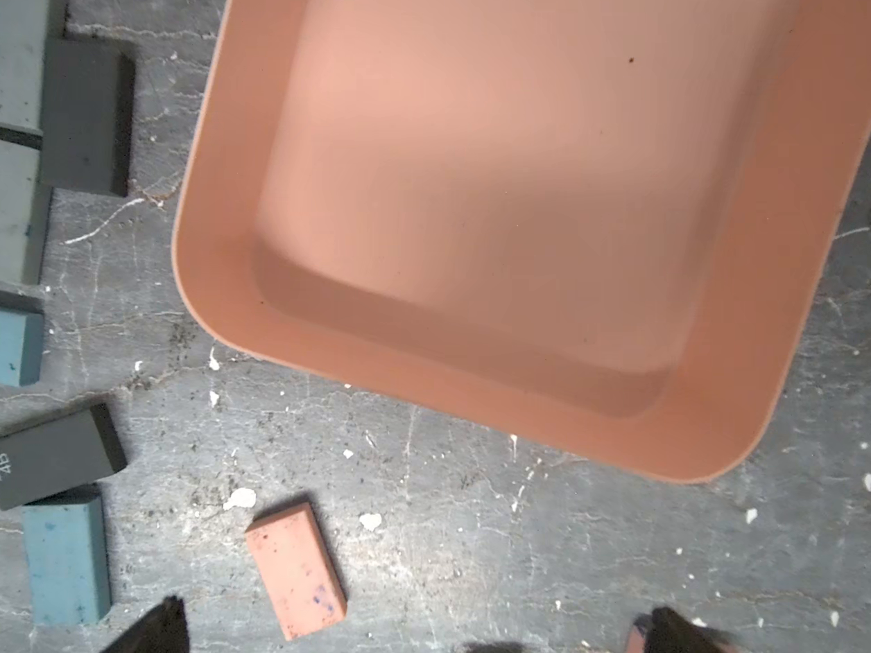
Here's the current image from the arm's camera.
**Question:** If you were moving the teal eraser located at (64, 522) instead, would you move it right or left, as the camera sees it, to put it dead centre?
**Answer:** right

**Question:** Is the strip of image to the left of the teal eraser wider than the strip to its right?
**Answer:** no

